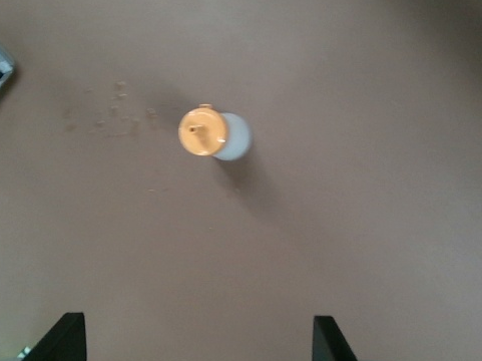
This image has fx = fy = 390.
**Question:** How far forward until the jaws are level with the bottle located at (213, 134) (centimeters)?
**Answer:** 28.7

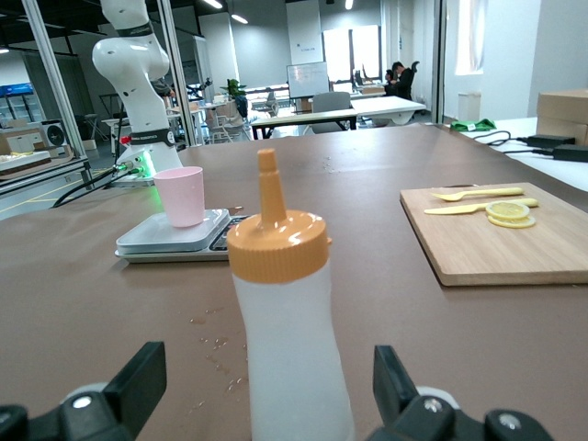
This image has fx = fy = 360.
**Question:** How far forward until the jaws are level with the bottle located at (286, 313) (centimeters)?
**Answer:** 1.5

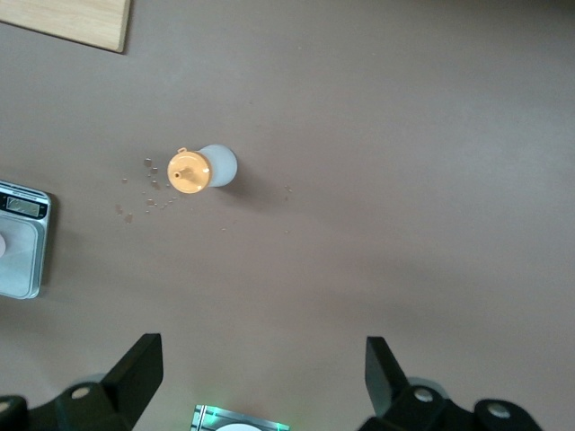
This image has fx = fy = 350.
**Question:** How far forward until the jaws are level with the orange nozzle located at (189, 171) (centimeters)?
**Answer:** 28.1

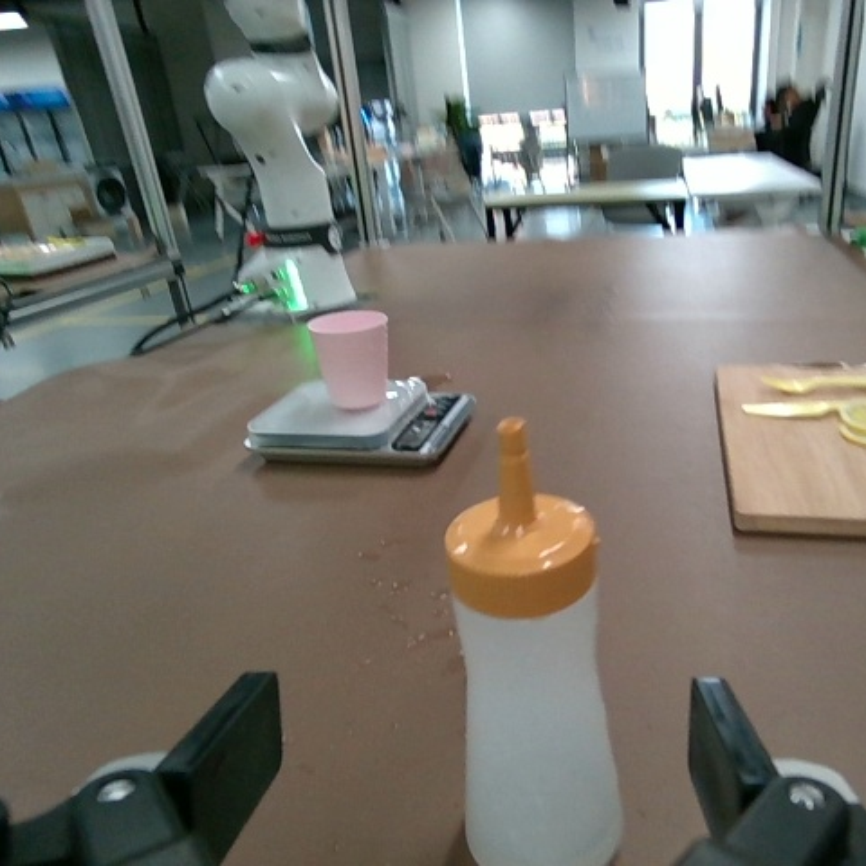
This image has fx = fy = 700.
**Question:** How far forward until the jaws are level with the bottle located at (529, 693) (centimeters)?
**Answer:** 7.7

